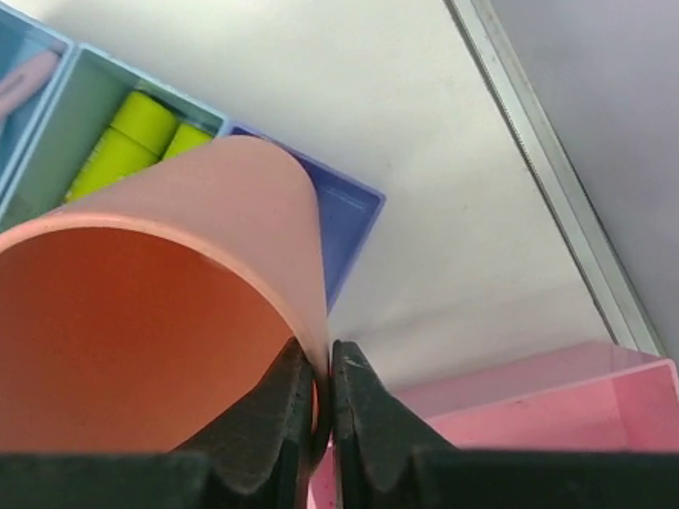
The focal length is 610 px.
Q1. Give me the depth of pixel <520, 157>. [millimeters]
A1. Roughly 330 millimeters.

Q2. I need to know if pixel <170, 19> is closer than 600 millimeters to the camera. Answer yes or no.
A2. Yes.

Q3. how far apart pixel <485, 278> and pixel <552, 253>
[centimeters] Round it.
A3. They're about 4 centimeters apart.

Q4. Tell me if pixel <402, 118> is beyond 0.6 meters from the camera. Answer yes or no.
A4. No.

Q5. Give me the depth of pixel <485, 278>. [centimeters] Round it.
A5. I'd estimate 33 centimeters.

